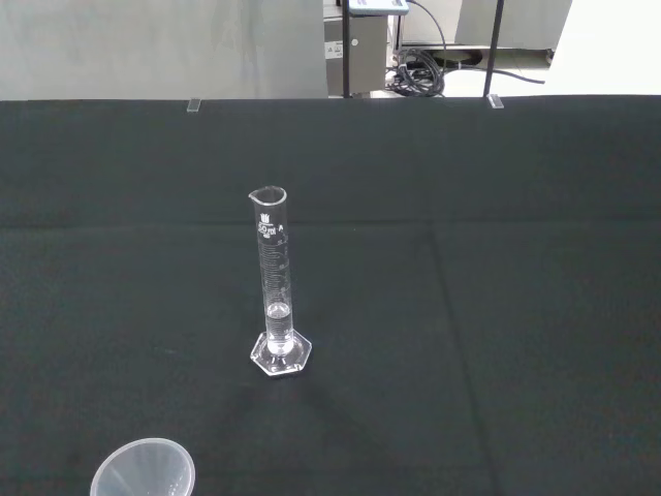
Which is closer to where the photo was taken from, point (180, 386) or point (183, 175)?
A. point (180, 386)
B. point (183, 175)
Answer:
A
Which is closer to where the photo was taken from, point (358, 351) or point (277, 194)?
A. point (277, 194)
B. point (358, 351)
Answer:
A
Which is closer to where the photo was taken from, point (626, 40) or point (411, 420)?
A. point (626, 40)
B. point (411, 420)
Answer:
B
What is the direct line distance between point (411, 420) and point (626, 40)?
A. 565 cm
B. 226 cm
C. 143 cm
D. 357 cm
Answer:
C
